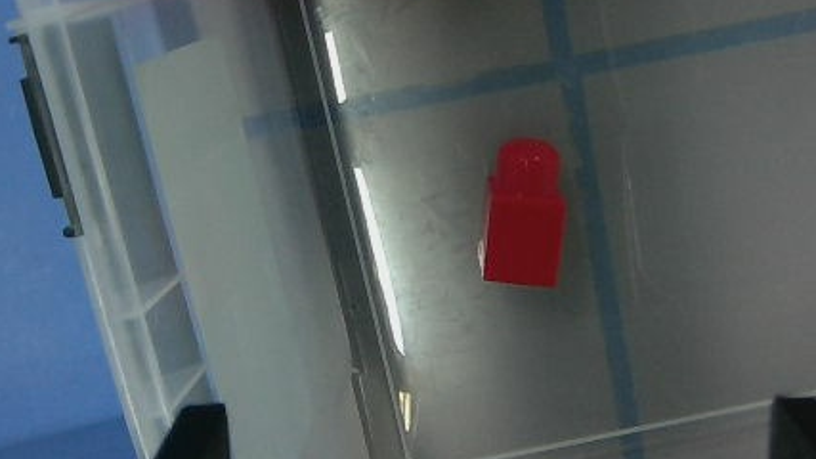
In real life, the lone block is about 6.2 cm long.
The lone block is roughly 3.3 cm across.
The distance between the camera and the lone block comes out to 36.1 cm.
